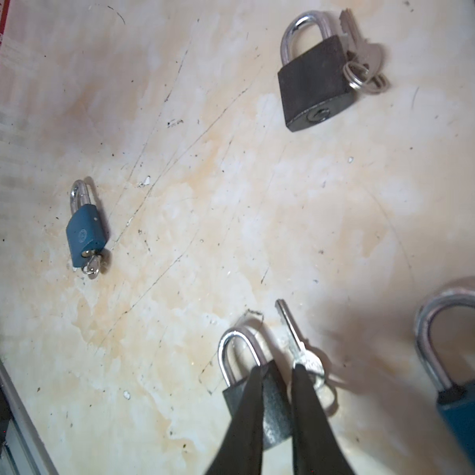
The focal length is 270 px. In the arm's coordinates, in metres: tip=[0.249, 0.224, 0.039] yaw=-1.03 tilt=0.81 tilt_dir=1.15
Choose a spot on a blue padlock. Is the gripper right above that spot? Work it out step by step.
Blue padlock: at (85, 233)
Going straight down, the gripper lands at: (305, 362)
Error right in the image ≈ -0.180 m
Error up in the image ≈ 0.069 m
Image right, in the arm's axes = (cos(yaw), sin(yaw)) = (cos(-1.03), sin(-1.03)) = (0.515, -0.857)
Image up, in the arm's axes = (-sin(yaw), cos(yaw)) = (0.857, 0.515)
Move = error right · image right + error up · image up = -0.180 · (0.515, -0.857) + 0.069 · (0.857, 0.515) = (-0.034, 0.190) m
Target = tip + move = (0.249, 0.224) + (-0.034, 0.190) = (0.215, 0.414) m
Distance to move = √((-0.034)² + 0.190²) = 0.193 m
Lined up (within 0.02 m)? 0.193 ≥ 0.02, so no
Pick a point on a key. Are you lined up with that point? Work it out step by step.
Key: at (299, 350)
Going straight down, the gripper lands at: (305, 362)
Error right in the image ≈ -0.003 m
Error up in the image ≈ 0.004 m
Image right, in the arm's axes = (cos(yaw), sin(yaw)) = (cos(-1.03), sin(-1.03)) = (0.515, -0.857)
Image up, in the arm's axes = (-sin(yaw), cos(yaw)) = (0.857, 0.515)
Move = error right · image right + error up · image up = -0.003 · (0.515, -0.857) + 0.004 · (0.857, 0.515) = (0.002, 0.005) m
Target = tip + move = (0.249, 0.224) + (0.002, 0.005) = (0.251, 0.229) m
Distance to move = √(0.002² + 0.005²) = 0.005 m
Lined up (within 0.02 m)? 0.005 < 0.02, so yes
